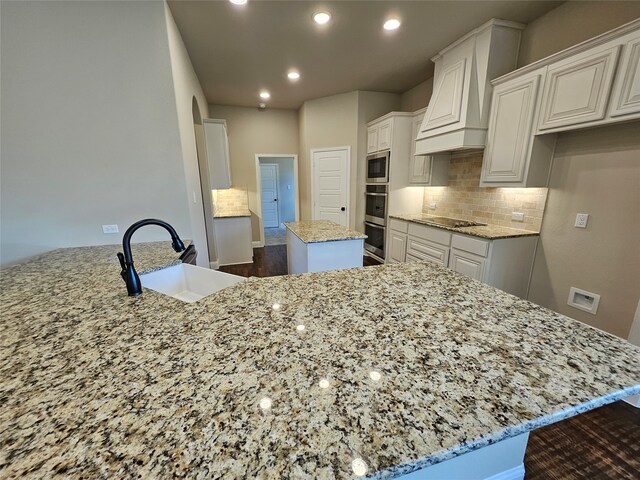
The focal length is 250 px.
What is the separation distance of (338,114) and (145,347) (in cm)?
450

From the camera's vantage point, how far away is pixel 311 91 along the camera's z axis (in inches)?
163

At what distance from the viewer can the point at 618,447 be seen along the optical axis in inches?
52.7

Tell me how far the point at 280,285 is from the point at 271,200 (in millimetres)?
6971

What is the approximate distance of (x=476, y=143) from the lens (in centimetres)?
259

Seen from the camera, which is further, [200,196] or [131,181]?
[200,196]

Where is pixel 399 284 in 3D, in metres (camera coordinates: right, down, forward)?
(0.36, 0.20, 1.13)

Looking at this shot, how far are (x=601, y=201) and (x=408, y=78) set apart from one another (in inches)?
113

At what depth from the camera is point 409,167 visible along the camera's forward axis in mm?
3811

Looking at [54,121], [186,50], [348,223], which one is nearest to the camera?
[54,121]

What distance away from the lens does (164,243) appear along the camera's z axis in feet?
7.02

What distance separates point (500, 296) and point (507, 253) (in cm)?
171

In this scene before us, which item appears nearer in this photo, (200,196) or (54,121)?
(54,121)

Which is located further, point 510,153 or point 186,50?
point 186,50

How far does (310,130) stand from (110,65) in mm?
3070

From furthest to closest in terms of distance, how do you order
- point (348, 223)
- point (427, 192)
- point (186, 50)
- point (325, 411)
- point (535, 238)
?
point (348, 223) > point (427, 192) > point (186, 50) > point (535, 238) > point (325, 411)

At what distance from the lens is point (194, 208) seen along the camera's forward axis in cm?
270

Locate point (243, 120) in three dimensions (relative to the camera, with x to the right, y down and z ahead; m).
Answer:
(-1.52, -2.37, 4.96)

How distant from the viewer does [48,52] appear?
1.90 metres

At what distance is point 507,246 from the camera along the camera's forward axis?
2342 mm

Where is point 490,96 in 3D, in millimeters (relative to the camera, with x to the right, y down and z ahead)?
(1690, -1423, 2480)

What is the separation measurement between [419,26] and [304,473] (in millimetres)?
3385

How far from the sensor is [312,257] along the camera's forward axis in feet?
7.58
